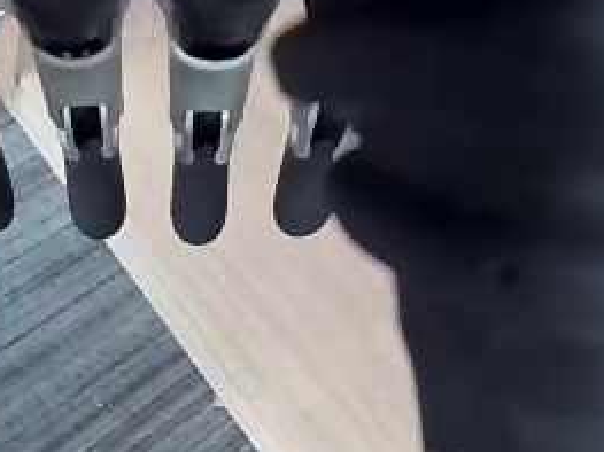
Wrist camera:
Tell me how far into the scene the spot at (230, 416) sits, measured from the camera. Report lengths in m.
0.633 metres.
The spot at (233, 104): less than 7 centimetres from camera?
No.
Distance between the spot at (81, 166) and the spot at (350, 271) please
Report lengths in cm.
51.4 centimetres.
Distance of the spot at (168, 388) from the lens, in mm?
617 millimetres.
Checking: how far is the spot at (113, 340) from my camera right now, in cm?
61.2 centimetres.
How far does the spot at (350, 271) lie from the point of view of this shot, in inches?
26.4 inches.
